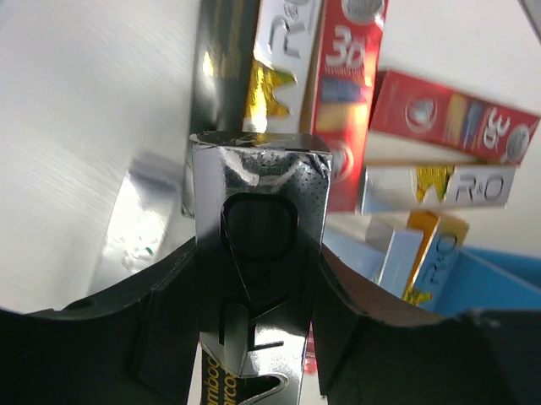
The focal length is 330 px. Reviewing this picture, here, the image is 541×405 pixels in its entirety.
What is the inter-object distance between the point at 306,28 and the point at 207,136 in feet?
0.629

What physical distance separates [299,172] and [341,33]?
0.717 ft

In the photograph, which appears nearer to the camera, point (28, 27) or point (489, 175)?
point (28, 27)

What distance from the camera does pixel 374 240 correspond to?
0.352 meters

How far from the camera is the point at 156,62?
0.892ft

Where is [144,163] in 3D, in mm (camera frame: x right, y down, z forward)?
(-109, -38, 292)

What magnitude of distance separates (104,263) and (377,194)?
254 millimetres

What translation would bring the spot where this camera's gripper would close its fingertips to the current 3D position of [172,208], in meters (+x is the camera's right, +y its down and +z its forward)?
(-0.074, -0.015, 0.125)

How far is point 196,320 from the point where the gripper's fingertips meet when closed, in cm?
4.3

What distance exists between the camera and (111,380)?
6.1 centimetres

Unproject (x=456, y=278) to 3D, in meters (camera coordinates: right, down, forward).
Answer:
(0.220, 0.086, 0.387)

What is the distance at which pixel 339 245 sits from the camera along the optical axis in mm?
323

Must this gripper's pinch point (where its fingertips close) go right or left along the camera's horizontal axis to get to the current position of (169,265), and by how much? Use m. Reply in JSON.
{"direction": "left", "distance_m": 0.026}

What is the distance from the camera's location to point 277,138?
120 mm

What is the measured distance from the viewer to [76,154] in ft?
0.907

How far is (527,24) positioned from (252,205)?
16.62 inches

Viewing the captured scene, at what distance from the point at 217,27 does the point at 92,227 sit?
0.201 m

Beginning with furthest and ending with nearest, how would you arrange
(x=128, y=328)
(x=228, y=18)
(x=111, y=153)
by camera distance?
(x=111, y=153)
(x=228, y=18)
(x=128, y=328)

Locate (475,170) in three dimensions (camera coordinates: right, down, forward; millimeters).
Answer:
(216, -37, 344)

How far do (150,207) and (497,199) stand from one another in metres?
0.362

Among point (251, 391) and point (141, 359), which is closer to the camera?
point (141, 359)

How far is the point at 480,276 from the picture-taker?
36.0 cm

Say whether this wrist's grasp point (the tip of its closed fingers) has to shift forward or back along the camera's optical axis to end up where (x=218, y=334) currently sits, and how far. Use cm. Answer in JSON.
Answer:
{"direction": "back", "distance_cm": 2.2}

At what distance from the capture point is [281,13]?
25.1 cm

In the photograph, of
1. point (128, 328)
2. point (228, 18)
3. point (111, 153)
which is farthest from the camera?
point (111, 153)

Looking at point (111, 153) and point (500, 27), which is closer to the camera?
point (111, 153)

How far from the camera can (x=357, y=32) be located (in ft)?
0.892
